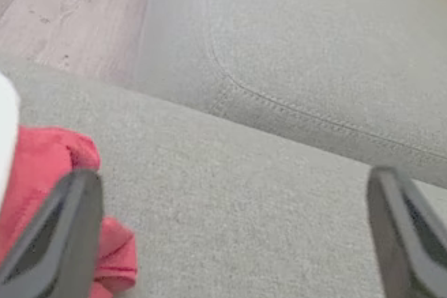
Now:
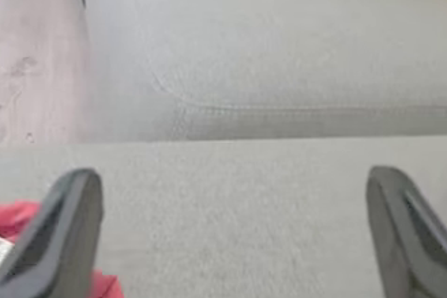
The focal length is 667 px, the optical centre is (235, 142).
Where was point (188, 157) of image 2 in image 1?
[228, 138]
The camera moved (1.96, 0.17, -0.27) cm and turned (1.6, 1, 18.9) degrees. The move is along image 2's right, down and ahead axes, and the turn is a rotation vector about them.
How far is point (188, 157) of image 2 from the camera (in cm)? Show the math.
Same point in image 1: (228, 138)
Lens distortion: small
Without the rotation = (228, 138) rotated by (-1.6, -1, -18.9) degrees = (219, 161)
Shift in x = 219 - 188 = 31 px
Pixels from centre = 219 - 235 = -16 px
Depth = (focal length × move right - pixels from centre × move ahead) / shift = (667 × 1.96 - (-16) × (-0.27)) / 31 = (1307.32 - 4.32) / 31 = 1303 / 31 = 42.0 cm
